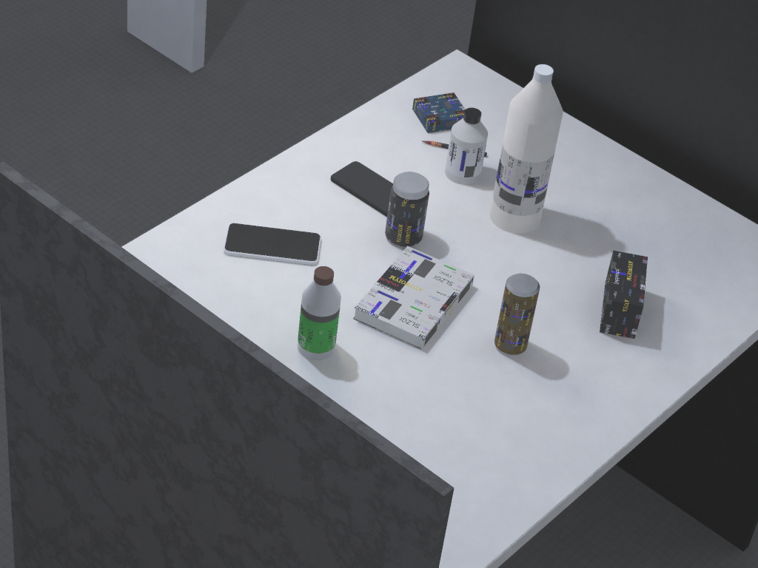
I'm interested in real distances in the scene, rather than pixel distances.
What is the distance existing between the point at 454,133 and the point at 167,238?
20.86 inches

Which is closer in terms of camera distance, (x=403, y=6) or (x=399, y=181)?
(x=399, y=181)

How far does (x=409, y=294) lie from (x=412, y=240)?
14.2cm

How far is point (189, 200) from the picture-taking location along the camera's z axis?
4.306 meters

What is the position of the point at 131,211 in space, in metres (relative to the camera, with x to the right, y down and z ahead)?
(-0.583, -0.170, 4.253)

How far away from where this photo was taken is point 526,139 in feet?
9.669

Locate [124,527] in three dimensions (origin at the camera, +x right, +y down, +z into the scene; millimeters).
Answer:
(-404, 388, 2870)

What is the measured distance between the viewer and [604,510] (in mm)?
3708

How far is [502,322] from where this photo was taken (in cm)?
282.2

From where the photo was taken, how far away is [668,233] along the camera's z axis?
3.122 m

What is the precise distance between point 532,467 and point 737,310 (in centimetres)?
52.9

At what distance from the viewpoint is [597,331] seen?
291.8 cm

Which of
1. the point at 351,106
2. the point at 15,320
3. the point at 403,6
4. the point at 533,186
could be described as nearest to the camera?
the point at 15,320

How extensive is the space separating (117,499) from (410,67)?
7.274ft

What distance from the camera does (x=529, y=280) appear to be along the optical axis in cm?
279.0

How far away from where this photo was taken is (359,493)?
2367mm

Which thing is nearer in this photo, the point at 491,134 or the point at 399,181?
the point at 399,181
